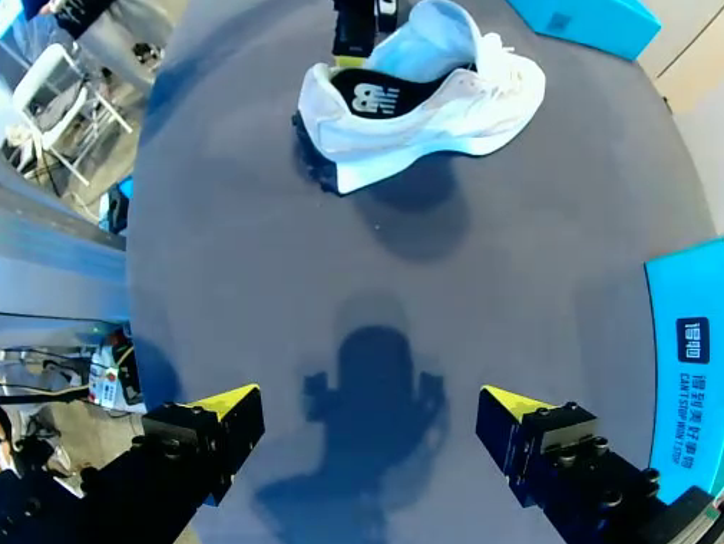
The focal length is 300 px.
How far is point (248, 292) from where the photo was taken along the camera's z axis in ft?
0.922

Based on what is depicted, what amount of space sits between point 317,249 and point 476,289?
15.6cm

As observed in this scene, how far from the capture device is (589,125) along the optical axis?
296 mm

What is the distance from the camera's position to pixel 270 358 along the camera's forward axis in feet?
0.887

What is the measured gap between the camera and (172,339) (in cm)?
27.7

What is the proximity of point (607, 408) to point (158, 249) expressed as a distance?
56.2 centimetres

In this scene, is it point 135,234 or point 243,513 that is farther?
point 135,234

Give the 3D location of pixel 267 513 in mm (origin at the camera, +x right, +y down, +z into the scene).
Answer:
(-108, 264, 243)

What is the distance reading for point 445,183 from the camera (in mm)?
289

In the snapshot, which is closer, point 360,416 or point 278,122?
point 360,416

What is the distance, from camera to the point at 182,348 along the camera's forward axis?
275 millimetres

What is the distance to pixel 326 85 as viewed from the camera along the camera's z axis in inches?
7.52

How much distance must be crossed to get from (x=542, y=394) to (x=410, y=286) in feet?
0.593

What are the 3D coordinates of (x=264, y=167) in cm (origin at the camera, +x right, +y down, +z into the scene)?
(-10.6, -11.3, 30.1)

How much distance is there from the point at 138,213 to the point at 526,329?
1.541 feet

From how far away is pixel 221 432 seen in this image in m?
0.071

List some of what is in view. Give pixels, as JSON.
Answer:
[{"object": "shoe", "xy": [426, 91]}]

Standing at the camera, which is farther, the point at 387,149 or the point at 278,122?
the point at 278,122
